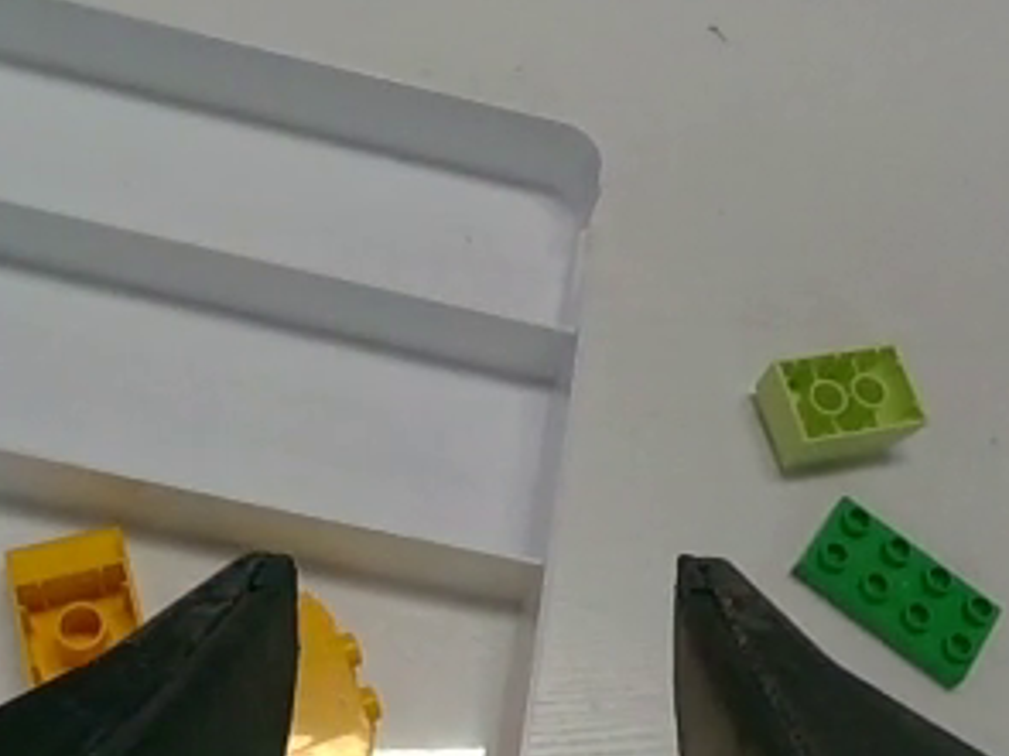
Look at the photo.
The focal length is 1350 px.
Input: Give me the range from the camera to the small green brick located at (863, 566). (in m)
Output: 0.437 metres
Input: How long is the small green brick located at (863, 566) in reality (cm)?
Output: 6.3 centimetres
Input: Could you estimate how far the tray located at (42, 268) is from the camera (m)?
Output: 0.432 metres
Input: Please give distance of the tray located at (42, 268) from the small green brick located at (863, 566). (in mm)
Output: 283 millimetres
